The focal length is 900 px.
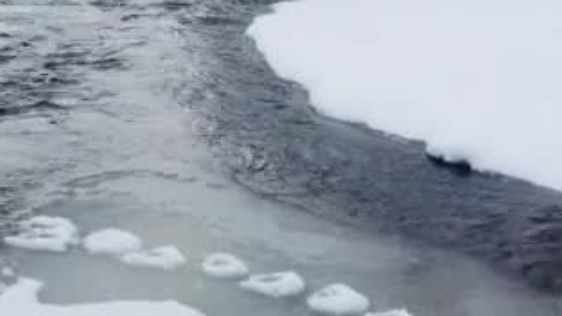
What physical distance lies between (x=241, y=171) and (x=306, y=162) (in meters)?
0.55

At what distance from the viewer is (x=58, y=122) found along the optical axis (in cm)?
766

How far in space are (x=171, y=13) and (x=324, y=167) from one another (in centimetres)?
503

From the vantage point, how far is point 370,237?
5942mm

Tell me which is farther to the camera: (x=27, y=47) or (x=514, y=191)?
(x=27, y=47)

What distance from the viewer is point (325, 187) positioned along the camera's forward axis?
6.69 meters

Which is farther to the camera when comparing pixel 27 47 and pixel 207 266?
pixel 27 47

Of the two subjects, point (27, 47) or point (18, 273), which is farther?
point (27, 47)

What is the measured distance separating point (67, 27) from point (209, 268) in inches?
237

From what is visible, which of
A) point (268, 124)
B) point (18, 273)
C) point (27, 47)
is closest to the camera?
point (18, 273)

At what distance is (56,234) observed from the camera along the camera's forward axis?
5.67m

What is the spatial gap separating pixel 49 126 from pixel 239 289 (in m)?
3.15

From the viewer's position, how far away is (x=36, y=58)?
9390mm

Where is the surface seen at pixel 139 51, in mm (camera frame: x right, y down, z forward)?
(-1553, -1174, 9782)

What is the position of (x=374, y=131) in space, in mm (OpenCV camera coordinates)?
(778, -217, 7724)

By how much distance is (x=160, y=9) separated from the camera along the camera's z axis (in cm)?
1151

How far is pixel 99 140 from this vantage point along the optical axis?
729 cm

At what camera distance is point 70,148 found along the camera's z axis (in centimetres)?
712

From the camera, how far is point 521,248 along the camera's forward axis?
5939 millimetres

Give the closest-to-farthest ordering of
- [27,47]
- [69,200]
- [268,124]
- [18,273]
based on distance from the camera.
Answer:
1. [18,273]
2. [69,200]
3. [268,124]
4. [27,47]

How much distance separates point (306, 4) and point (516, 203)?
5467mm

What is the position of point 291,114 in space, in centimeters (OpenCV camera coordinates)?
(9, -39, 810)

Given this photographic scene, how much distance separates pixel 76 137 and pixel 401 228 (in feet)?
9.36
